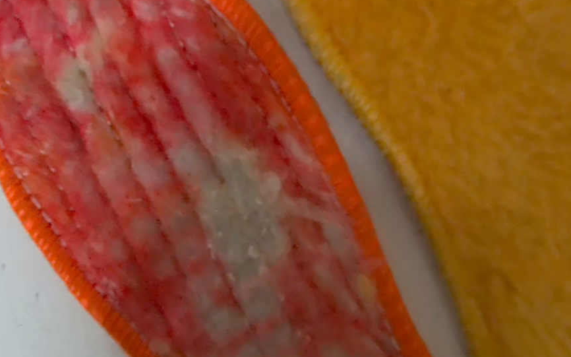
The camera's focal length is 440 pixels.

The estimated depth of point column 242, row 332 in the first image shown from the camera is 3.9 in.
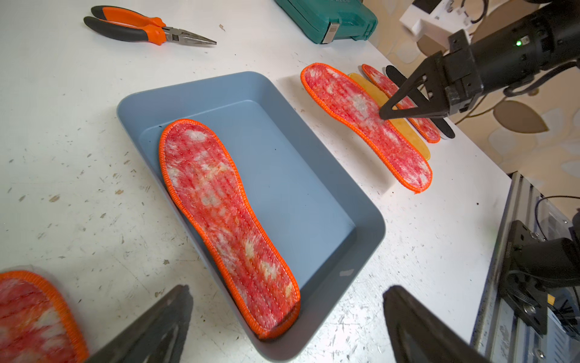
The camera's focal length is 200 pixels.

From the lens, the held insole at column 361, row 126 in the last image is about 11.6 in away.
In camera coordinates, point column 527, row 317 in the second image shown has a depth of 11.2 in.
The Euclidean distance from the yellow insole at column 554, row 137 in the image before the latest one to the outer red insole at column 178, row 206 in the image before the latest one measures 3.0 in.
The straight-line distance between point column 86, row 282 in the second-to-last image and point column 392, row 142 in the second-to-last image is 3.0 in.
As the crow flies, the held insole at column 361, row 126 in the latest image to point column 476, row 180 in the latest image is 13.4 in.
